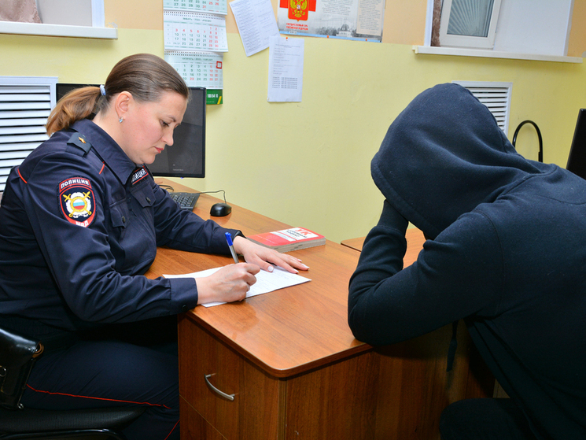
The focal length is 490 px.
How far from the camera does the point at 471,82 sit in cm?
343

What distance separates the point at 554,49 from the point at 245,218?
10.5 feet

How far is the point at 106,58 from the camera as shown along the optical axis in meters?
2.19

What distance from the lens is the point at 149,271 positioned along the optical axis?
4.48 feet

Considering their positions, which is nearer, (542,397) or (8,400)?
(542,397)

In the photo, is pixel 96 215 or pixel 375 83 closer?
pixel 96 215

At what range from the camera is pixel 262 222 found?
6.27 feet

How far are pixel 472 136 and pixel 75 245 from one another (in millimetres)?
822

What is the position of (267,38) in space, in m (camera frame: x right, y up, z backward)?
(-0.14, 0.94, -2.57)

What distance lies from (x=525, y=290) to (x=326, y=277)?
0.63 metres

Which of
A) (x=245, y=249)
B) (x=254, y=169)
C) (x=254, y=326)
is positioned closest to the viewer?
(x=254, y=326)

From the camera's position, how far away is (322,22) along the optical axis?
8.93ft

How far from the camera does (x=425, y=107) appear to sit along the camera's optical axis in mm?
965

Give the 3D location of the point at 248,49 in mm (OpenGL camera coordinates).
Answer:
(-230, 870, -2529)

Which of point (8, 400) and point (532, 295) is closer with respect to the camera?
point (532, 295)

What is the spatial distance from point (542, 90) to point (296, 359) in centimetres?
376

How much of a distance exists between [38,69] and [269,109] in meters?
1.13

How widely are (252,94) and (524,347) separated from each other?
2.06m

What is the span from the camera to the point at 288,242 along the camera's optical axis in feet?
5.15

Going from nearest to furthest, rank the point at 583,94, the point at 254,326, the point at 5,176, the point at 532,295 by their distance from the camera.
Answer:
1. the point at 532,295
2. the point at 254,326
3. the point at 5,176
4. the point at 583,94

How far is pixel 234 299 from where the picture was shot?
1.16 metres

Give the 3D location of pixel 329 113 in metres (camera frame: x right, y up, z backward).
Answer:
(0.21, 0.63, -2.91)

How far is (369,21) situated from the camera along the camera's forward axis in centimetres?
288
